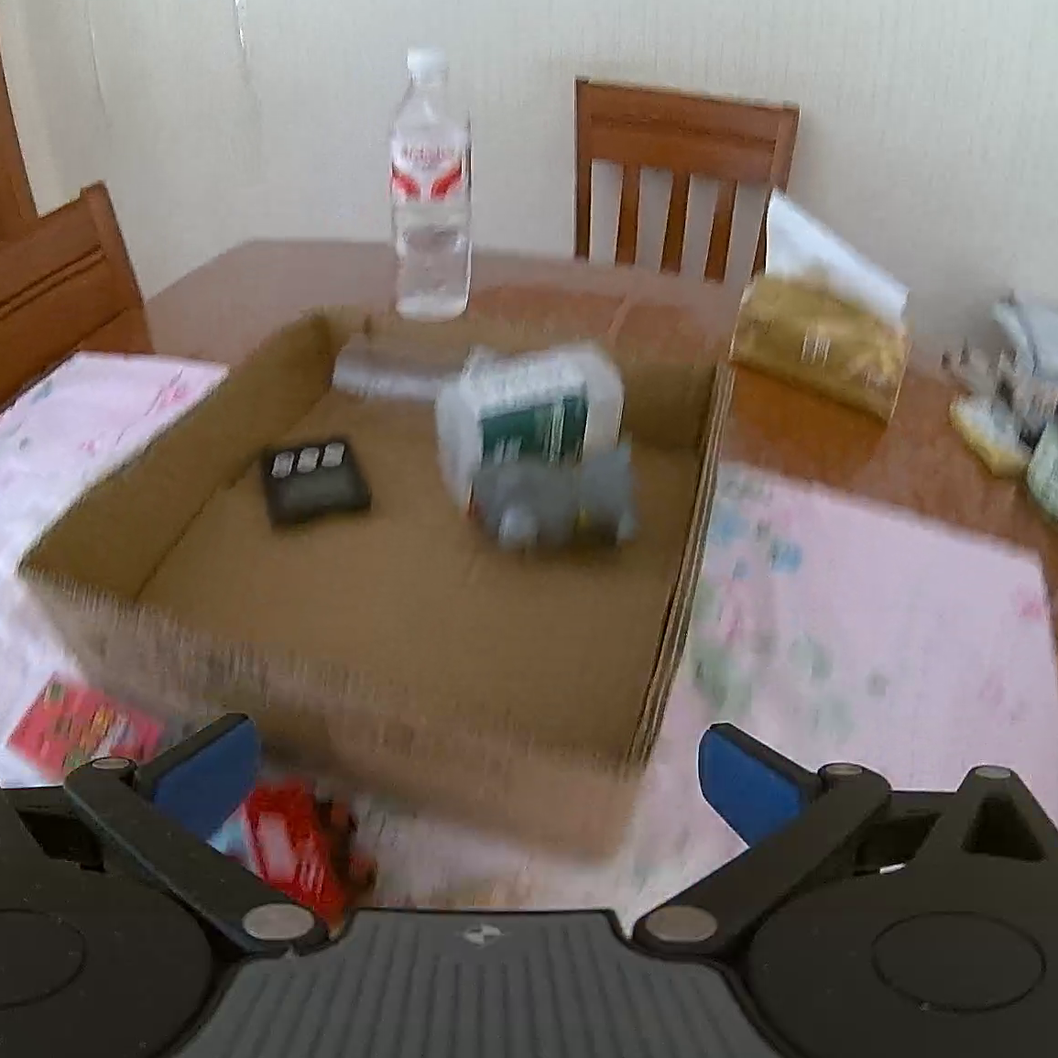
> To shift a digital zoom from framing the red packet at pixel (70, 725) to framing the grey toy, which horizontal direction must the view pan in the image, left or right?
Right
> Someone meant to say 'the left one' of the grey toy and the red packet at pixel (70, 725), as the camera sees them, but said 'the right one' by mistake. Which did they intend, the grey toy or the red packet at pixel (70, 725)?
The red packet
> Treating the picture as a map oriented with north at the top, which is further south: the grey toy or the red packet at pixel (70, 725)?
The red packet
